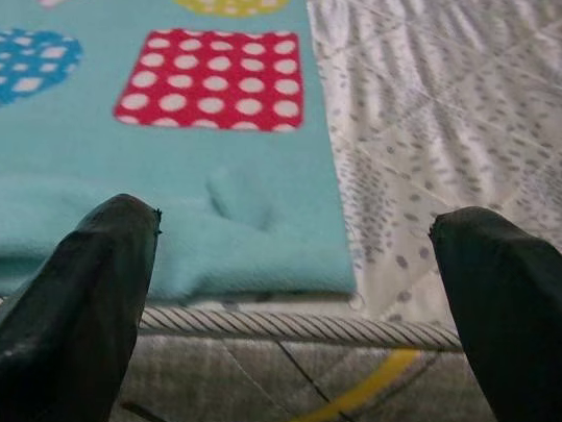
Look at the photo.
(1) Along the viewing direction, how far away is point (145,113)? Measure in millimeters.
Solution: Approximately 294 millimeters.
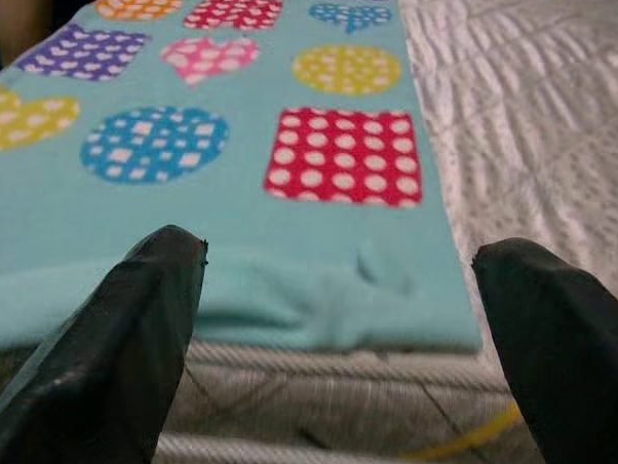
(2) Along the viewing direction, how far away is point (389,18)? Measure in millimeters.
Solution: Approximately 638 millimeters.
